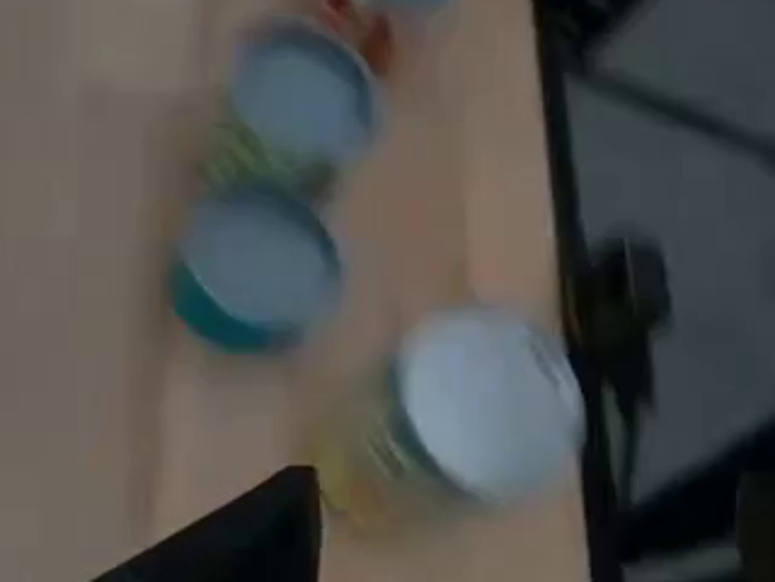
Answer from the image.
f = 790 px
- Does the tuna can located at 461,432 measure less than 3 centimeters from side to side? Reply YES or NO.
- NO
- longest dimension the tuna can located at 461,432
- approx. 9.2 centimeters
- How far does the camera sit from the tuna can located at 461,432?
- approx. 24.6 centimeters
